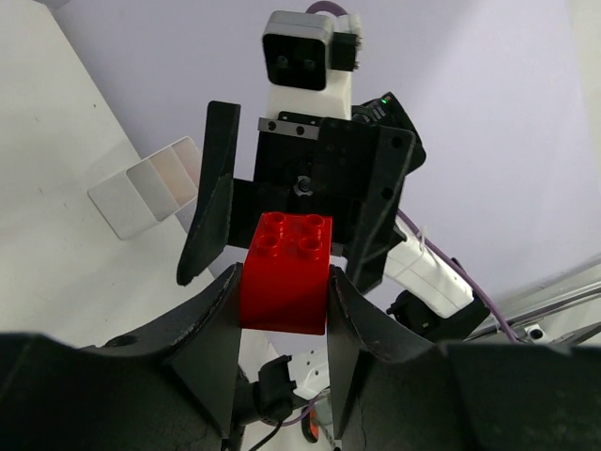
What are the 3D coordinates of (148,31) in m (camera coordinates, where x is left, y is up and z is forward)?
(0.285, 0.373, 0.690)

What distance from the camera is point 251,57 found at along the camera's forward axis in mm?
703

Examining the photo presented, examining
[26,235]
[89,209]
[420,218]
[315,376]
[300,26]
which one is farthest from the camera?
[420,218]

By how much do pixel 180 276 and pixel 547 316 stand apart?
964mm

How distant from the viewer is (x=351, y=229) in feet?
0.857

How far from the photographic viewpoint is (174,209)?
59.6cm

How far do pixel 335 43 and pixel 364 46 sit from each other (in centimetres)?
53.6

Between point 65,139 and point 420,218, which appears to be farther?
point 420,218

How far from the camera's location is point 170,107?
74.0cm

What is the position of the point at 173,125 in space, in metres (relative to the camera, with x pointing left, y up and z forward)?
(0.259, 0.210, 0.752)

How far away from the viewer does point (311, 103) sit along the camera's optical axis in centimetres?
24.9

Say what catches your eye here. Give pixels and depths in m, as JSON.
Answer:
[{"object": "red brick", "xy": [286, 273], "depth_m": 0.131}]

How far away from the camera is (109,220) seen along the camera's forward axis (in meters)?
0.556

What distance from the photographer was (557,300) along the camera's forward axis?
861 millimetres

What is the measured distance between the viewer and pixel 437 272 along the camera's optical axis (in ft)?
1.433

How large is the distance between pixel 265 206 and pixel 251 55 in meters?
0.550

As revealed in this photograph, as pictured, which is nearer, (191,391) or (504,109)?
(191,391)

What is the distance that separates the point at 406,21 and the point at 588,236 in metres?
0.617
